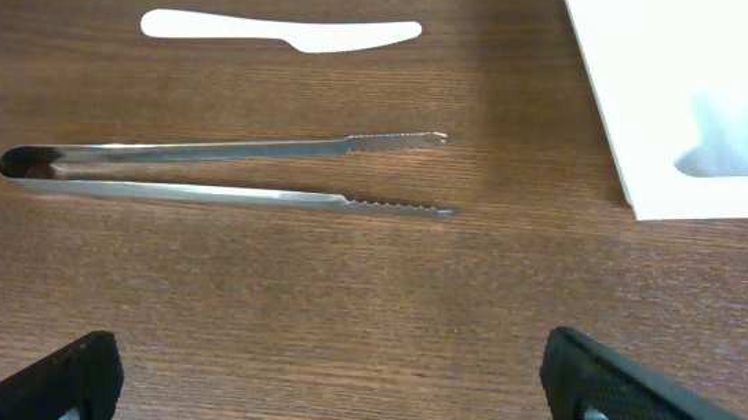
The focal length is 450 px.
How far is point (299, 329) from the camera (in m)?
0.192
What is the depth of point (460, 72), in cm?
24.5
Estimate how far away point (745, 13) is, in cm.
23.9
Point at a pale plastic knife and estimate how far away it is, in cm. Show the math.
Pixel: (316, 37)
Edge pixels: (140, 25), (403, 40)
Apparent span = sqrt((403 - 140)^2 + (40 - 25)^2) = 263 px
True span: about 16.9 cm
Distance = focal length * true span / apparent span = 450 * 16.9 / 263 = 28.9 cm
